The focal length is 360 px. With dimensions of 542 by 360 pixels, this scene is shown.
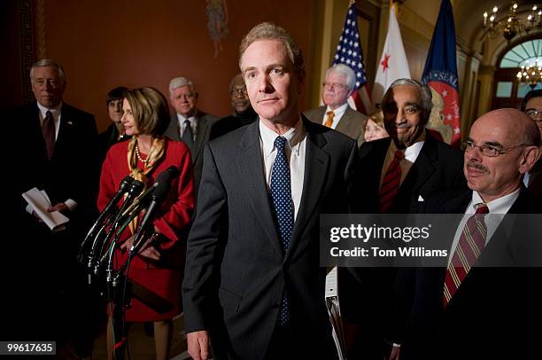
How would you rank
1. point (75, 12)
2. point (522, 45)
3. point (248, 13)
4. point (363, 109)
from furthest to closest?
point (522, 45) > point (248, 13) > point (363, 109) > point (75, 12)

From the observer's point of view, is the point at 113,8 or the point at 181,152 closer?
the point at 181,152

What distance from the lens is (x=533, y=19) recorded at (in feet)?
24.6

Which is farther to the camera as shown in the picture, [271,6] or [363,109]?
[271,6]

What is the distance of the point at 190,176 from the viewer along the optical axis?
2.20 metres

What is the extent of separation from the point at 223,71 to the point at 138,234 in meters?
4.09

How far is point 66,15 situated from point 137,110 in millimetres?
1866

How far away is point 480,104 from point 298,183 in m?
15.7

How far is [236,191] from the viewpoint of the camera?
4.36ft

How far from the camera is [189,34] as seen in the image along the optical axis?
445 centimetres

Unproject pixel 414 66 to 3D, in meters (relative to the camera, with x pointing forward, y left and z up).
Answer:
(8.14, -3.25, 2.57)

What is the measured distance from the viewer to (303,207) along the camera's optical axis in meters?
1.30

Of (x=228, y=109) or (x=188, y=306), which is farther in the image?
(x=228, y=109)

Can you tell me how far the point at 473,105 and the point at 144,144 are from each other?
14.1 metres

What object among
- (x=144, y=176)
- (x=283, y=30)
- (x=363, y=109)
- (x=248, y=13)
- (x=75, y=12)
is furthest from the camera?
(x=248, y=13)

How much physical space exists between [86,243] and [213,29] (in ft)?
13.4

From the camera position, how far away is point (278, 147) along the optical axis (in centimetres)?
135

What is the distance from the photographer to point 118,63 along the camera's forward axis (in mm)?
3654

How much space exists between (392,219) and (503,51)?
15.6 m

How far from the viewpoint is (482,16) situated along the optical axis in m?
10.7

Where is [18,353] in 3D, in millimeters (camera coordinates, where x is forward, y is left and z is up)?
(2416, 1706, -1168)

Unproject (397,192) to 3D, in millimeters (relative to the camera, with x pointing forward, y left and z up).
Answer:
(1948, -686, -70)

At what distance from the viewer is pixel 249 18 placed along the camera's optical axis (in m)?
5.13
